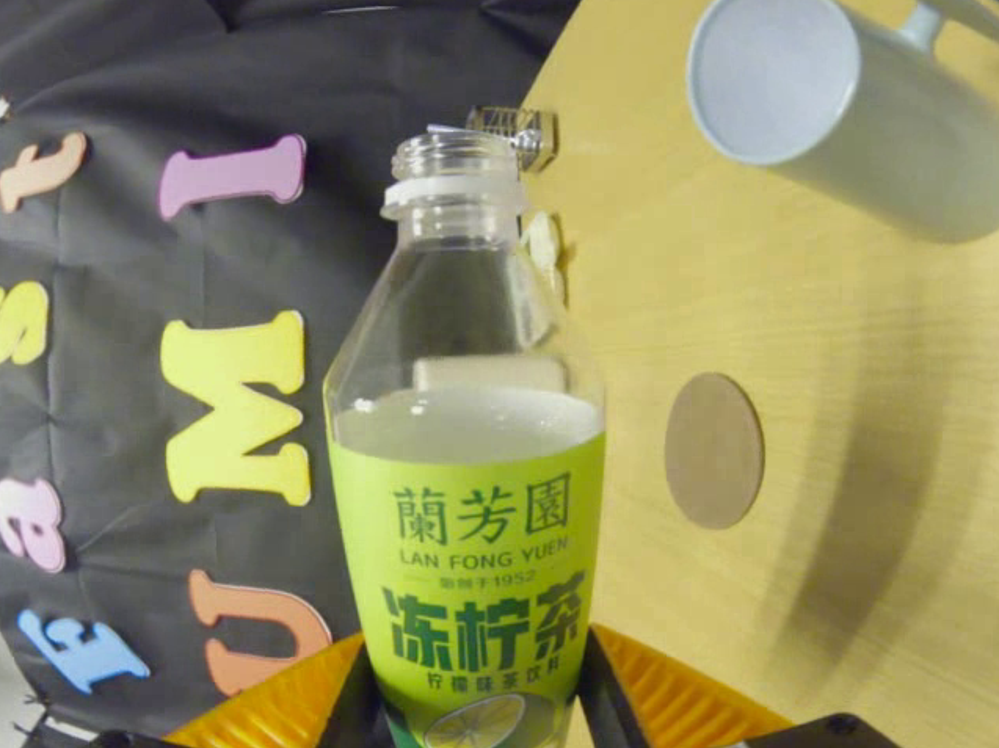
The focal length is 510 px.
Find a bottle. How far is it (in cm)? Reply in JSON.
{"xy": [461, 377], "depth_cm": 9.1}
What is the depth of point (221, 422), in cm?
72.2
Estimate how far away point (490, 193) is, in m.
0.10
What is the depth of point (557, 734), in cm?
12.3
